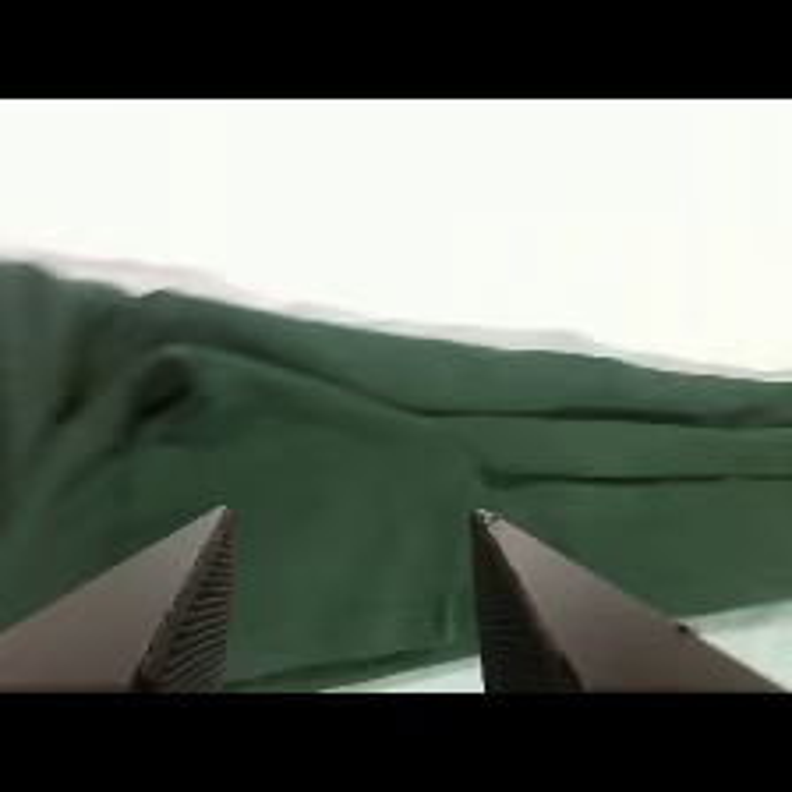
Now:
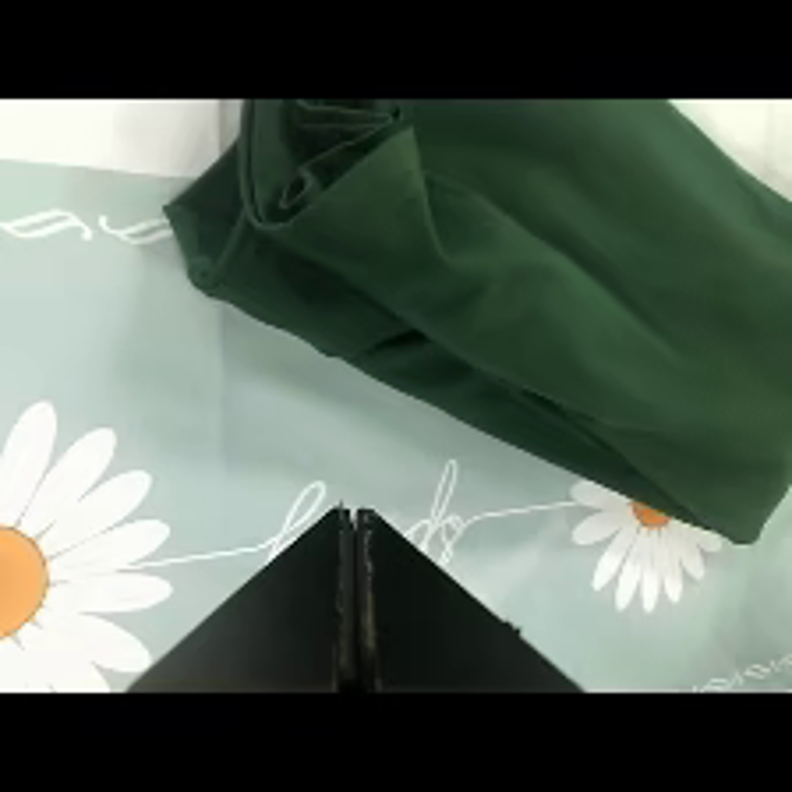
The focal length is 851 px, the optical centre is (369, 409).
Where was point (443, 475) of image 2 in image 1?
out of view
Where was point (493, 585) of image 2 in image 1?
out of view
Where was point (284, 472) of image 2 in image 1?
out of view
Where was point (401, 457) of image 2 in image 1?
out of view
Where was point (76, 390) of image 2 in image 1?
out of view
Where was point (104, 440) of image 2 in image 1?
out of view
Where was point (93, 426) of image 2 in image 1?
out of view
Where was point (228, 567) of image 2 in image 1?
out of view
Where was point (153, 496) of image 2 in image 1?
out of view
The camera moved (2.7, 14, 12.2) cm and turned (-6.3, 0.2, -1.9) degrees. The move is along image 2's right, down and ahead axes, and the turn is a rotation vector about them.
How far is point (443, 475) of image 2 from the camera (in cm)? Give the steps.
Same point in image 1: out of view, so can't triangulate
Depth by eye: about 36.5 cm
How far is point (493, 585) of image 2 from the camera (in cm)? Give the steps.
Same point in image 1: out of view, so can't triangulate
Depth by eye: about 38.4 cm
